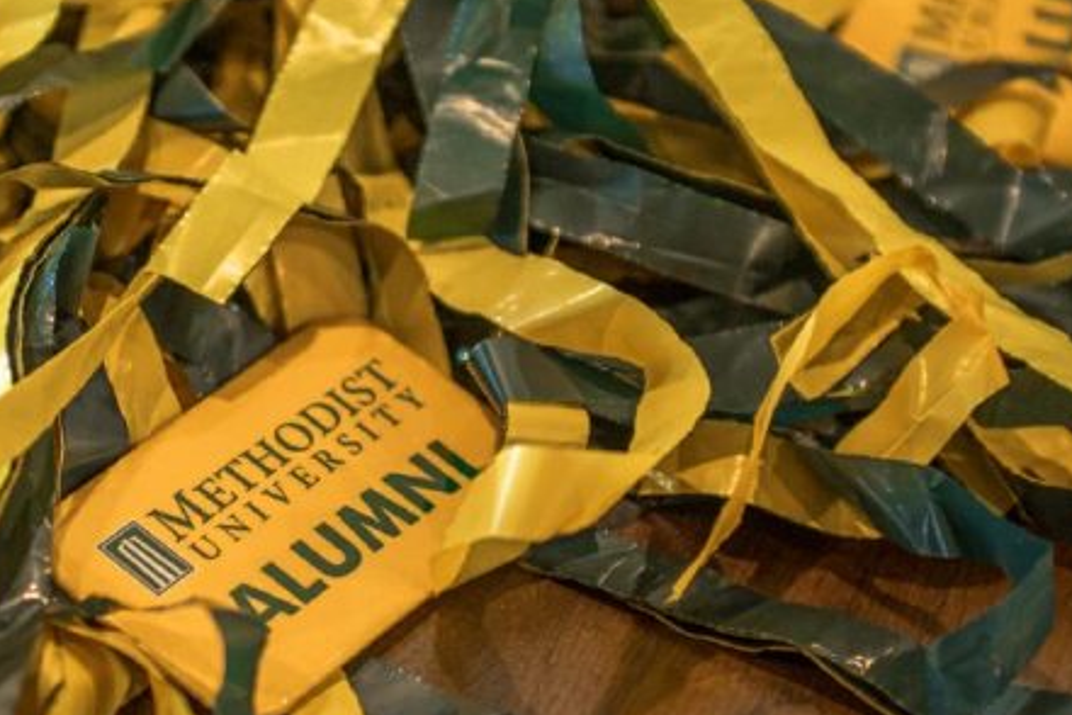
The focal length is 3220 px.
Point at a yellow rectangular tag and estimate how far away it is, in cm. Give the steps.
Location: (283, 511)
Endpoints: (113, 618), (467, 395)
Size in the image = √((467 − 113)² + (618 − 395)²) = 418 px
Physical size ≈ 7.4 cm
Distance from the camera = focal length × physical size ÷ size in the image = 3220 × 7.4 ÷ 418 = 57.0 cm
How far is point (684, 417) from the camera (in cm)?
56.9
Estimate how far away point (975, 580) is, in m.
0.57
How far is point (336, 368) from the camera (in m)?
0.59
